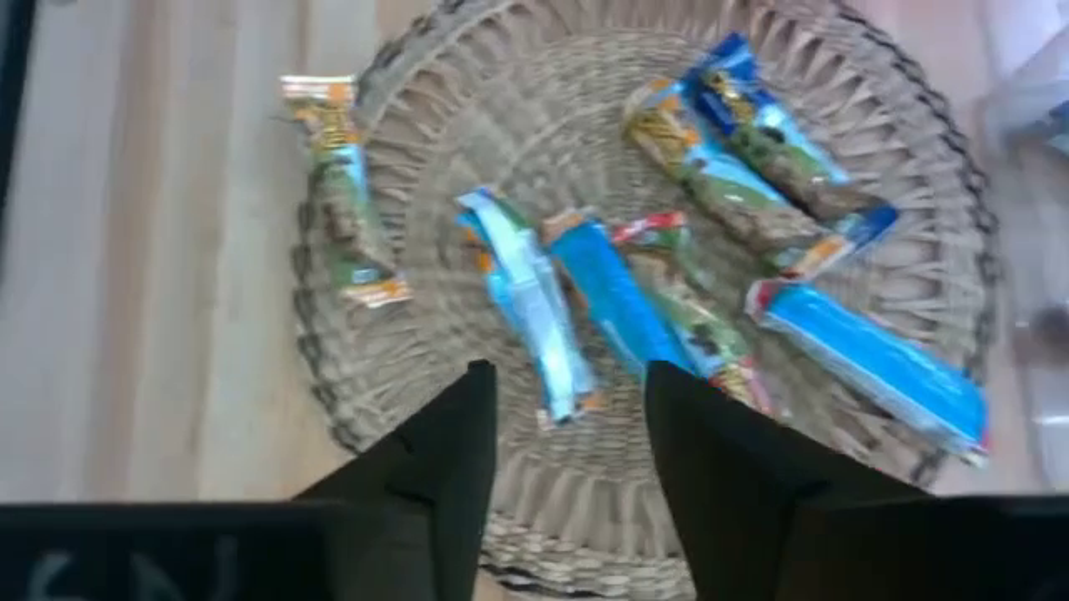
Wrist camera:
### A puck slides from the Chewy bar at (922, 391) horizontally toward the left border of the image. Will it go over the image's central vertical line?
Yes.

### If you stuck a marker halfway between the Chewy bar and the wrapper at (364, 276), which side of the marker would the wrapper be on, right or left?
Left.

